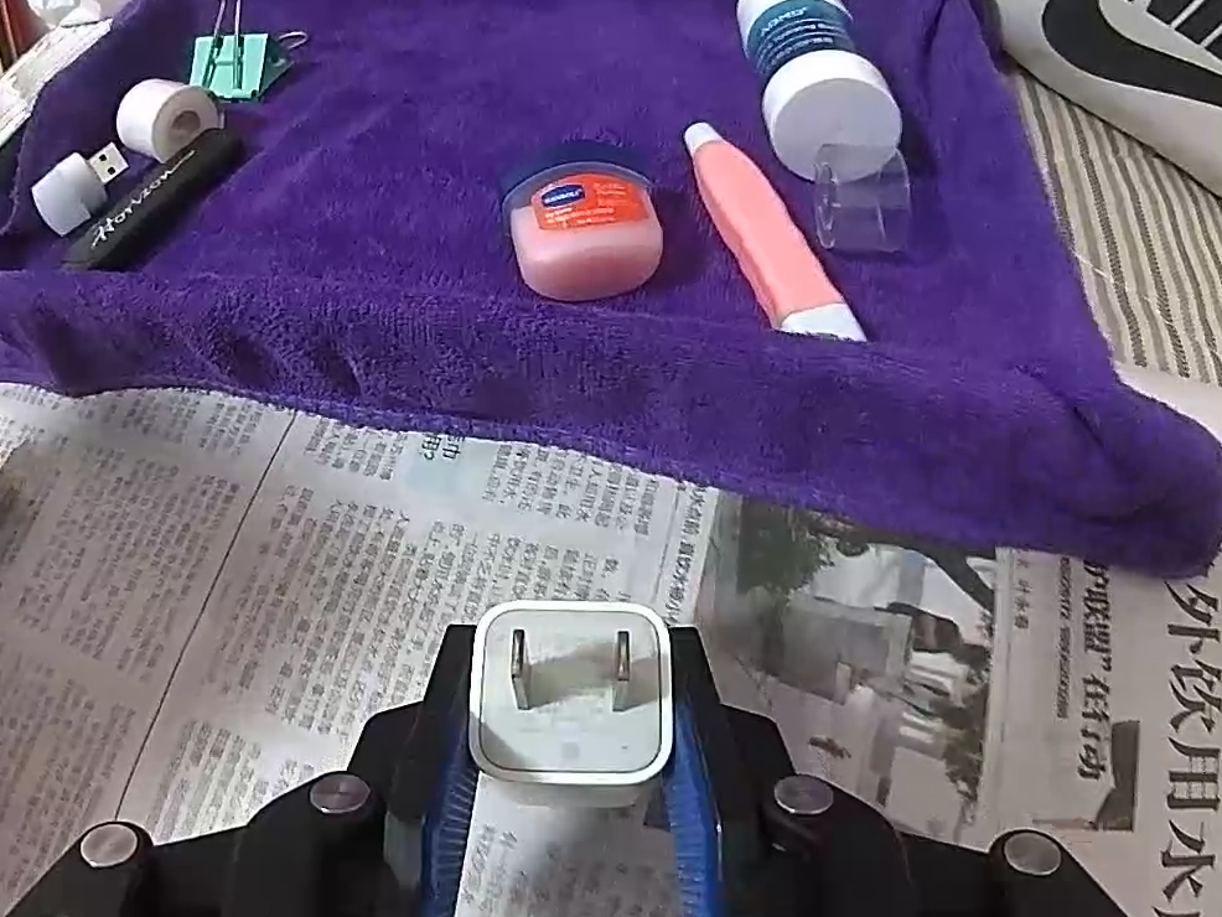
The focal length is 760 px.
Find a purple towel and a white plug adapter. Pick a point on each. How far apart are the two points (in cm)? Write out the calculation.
Purple towel: pixel (938, 447), depth ≈ 12.5 cm
White plug adapter: pixel (573, 683), depth ≈ 10.1 cm
Offset in the image plane ≈ 7.3 cm
Depth offset = 12.5 - 10.1 = 2.4 cm
Distance = √(offset in the image plane² + depth offset²) = √(7.3² + 2.4²) = 7.7 cm
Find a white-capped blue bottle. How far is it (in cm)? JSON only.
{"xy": [828, 100], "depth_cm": 17.1}
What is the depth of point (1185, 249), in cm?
18.3
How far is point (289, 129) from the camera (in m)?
0.23
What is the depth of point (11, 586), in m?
0.15
